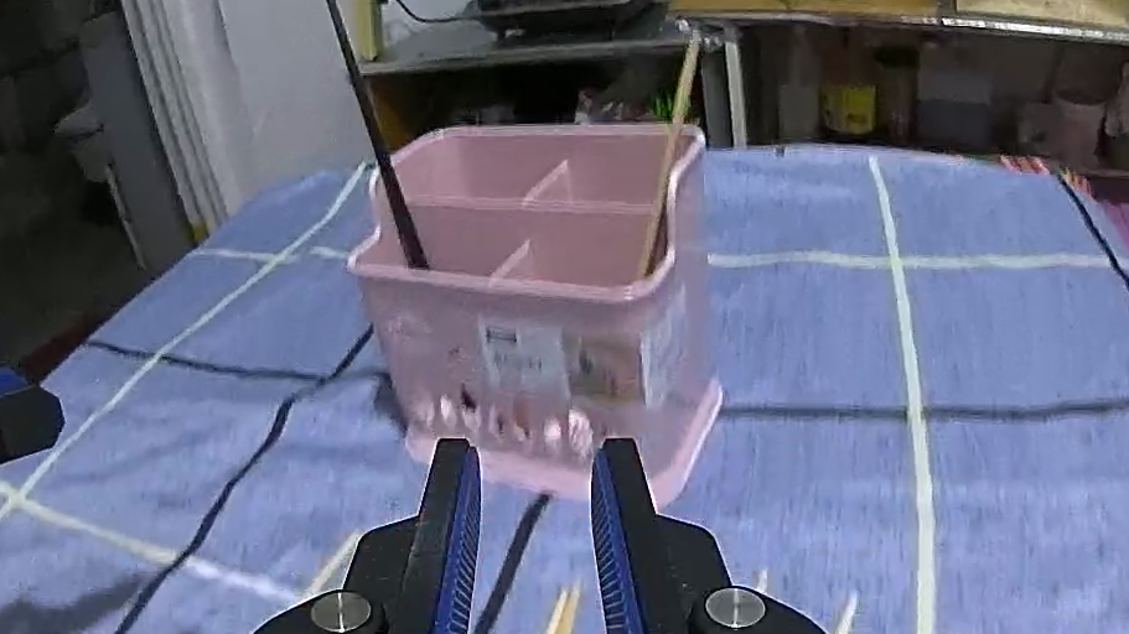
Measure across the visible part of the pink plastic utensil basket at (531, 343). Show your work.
Physical span ≈ 17.4 cm
Opposite edges: (532, 126), (536, 489)
Apparent span = sqrt((536 - 532)^2 + (489 - 126)^2) = 363 px
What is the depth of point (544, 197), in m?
0.353
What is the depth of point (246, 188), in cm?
133.7
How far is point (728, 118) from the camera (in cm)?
122.5
